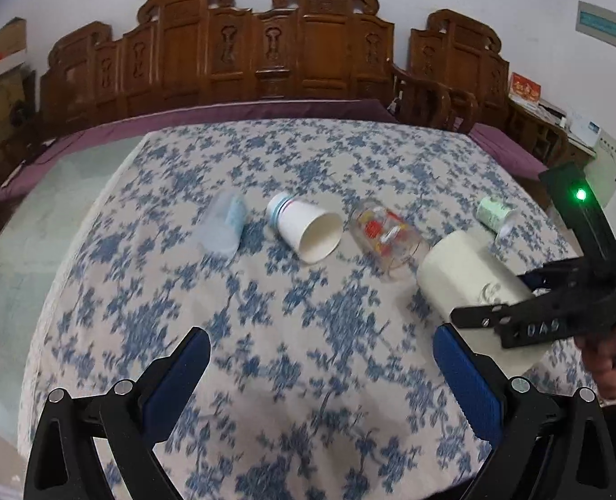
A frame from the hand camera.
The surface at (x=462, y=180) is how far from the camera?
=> ~53.2cm
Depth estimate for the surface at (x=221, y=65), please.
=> ~107.9cm
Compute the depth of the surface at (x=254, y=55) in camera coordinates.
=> ~107.2cm
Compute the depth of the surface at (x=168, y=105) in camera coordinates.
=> ~114.3cm
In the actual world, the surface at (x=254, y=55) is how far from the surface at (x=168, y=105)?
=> ~50.2cm
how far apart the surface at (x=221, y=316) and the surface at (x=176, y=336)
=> ~5.7cm
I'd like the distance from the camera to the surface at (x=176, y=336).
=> ~26.6cm
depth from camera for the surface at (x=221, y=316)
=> ~28.9cm
